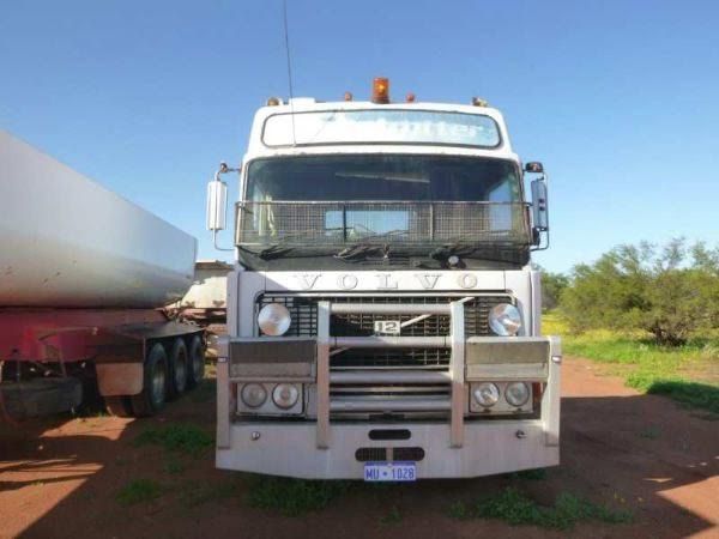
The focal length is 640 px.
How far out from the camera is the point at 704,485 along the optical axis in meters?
5.64

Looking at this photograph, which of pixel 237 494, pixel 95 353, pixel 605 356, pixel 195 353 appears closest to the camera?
pixel 237 494

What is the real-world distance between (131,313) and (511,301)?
630 centimetres

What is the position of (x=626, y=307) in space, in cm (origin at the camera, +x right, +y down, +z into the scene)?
(830, 117, 1986)

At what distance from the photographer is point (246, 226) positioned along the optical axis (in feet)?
16.7

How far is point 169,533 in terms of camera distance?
4.47m

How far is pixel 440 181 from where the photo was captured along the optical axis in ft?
17.7

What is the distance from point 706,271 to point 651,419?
37.2 feet

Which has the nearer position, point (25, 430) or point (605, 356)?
point (25, 430)

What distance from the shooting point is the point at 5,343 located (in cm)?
632

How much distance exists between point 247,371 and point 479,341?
5.35ft

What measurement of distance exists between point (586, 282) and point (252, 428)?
64.7 feet

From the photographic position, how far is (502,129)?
571 cm

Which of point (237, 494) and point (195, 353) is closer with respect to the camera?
point (237, 494)

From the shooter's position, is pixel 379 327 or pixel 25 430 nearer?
pixel 379 327

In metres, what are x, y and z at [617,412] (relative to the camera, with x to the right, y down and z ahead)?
(3.79, 2.10, 9.38)

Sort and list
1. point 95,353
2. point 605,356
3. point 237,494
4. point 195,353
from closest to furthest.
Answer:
point 237,494 → point 95,353 → point 195,353 → point 605,356

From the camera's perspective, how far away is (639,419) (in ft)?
28.8

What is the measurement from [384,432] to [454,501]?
1.12 meters

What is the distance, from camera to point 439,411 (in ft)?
14.7

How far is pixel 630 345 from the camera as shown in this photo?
19.8 metres

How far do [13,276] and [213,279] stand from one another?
31.4ft

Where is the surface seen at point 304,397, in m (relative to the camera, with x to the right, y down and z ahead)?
(-0.39, 0.91, 4.54)
